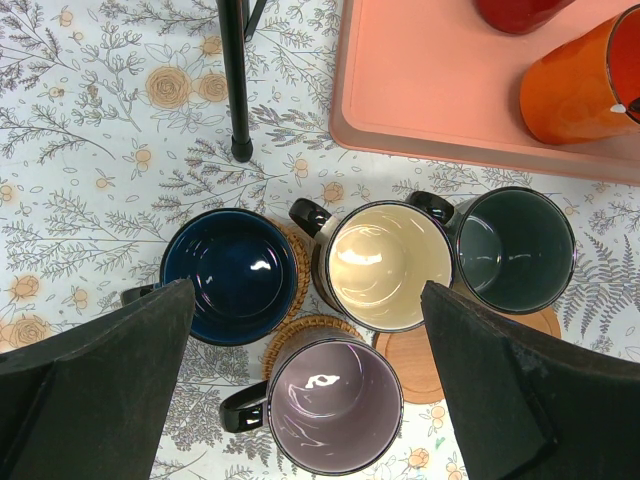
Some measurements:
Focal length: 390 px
Q1. Suppose someone exchanges the positions of the orange cup @ column 574, row 92 and the lilac mug @ column 330, row 400; where would the lilac mug @ column 330, row 400 sit relative to the orange cup @ column 574, row 92 in the photo, left or right?
[A] right
[B] left
A1. A

Q2. Which way, leftward or rightward in the camera's view, must the cream mug @ column 381, row 252 be slid to knock into the dark green cup @ column 512, row 239?
[A] rightward
[B] leftward
A2. A

Q3. If you tore the picture into two strips with a vertical tear separating the cream mug @ column 381, row 252 from the orange cup @ column 574, row 92, which strip would the orange cup @ column 574, row 92 be on, the left or right strip?
[A] left
[B] right
A3. B

Q4. As a shutter curtain closes across the frame starting from the left, which is hidden last, the dark green cup @ column 512, row 239 or the lilac mug @ column 330, row 400?
[A] the dark green cup
[B] the lilac mug
A4. A

